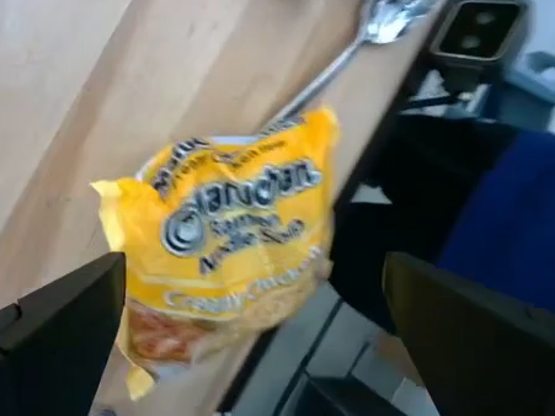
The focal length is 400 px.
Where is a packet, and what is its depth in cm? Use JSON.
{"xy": [217, 220], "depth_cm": 16.8}
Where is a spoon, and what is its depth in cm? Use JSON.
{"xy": [398, 3], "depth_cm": 22.9}
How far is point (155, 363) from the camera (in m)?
0.184
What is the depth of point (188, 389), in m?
0.258
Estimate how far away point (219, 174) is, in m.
0.169
